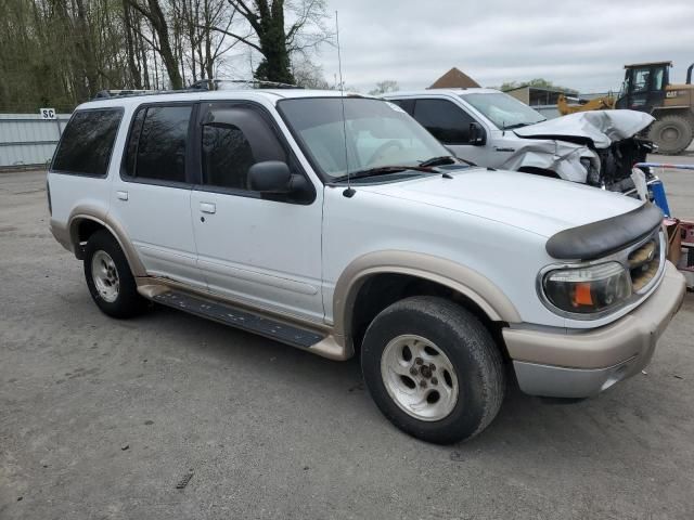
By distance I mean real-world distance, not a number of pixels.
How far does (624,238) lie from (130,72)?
2990 centimetres

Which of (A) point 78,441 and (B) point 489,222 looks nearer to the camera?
(B) point 489,222

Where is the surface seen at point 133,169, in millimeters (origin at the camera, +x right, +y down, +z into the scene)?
(-1710, -727, 4559)

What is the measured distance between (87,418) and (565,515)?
2.71 metres

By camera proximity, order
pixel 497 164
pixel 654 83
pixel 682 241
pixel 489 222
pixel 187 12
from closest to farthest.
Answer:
1. pixel 489 222
2. pixel 682 241
3. pixel 497 164
4. pixel 654 83
5. pixel 187 12

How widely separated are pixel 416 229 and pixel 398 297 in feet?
2.16

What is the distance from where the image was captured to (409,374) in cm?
311

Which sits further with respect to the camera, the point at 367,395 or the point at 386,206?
the point at 367,395

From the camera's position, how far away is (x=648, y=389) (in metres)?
3.64

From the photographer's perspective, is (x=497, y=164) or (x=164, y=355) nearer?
(x=164, y=355)

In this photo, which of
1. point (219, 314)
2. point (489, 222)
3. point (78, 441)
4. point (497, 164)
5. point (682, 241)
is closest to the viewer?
point (489, 222)

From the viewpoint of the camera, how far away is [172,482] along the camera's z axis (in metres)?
2.82

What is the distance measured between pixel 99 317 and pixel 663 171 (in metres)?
16.2

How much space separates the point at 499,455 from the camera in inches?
118

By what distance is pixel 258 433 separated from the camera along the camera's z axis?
3244 millimetres

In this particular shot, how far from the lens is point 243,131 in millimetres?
3803

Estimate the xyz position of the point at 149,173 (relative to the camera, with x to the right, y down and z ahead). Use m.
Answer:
(-1.54, -0.67, 4.43)

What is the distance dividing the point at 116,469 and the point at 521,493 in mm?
2031

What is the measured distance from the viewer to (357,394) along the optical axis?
12.1 ft

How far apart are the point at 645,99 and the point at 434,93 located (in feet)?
53.7

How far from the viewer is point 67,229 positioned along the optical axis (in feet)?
17.1

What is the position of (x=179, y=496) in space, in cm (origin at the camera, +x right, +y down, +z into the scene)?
(-80, 114, 272)

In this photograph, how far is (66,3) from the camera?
2609 cm
